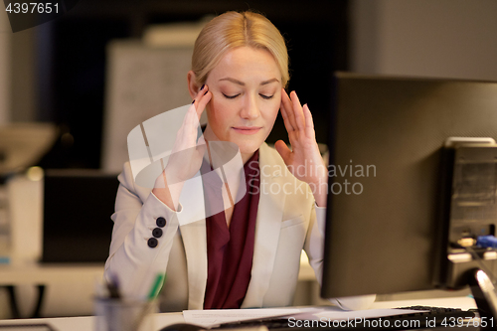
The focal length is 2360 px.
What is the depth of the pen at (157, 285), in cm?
285.3
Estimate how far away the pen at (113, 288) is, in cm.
283.3
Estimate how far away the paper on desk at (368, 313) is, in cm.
298.4
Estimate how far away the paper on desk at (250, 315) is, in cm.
299.0
